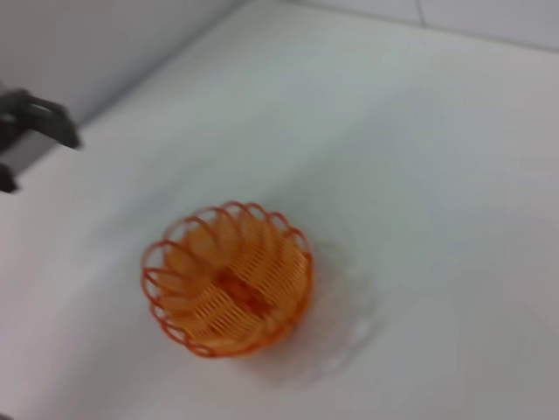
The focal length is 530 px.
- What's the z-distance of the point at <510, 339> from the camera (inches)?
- approx. 13.5 in
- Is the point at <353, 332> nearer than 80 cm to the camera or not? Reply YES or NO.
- YES
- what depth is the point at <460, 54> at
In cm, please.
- approx. 56.0 cm
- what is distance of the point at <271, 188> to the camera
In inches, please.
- approx. 21.0 in
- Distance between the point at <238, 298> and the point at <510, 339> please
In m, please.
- approx. 0.210 m
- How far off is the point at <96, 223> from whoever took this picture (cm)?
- approx. 62.7 cm
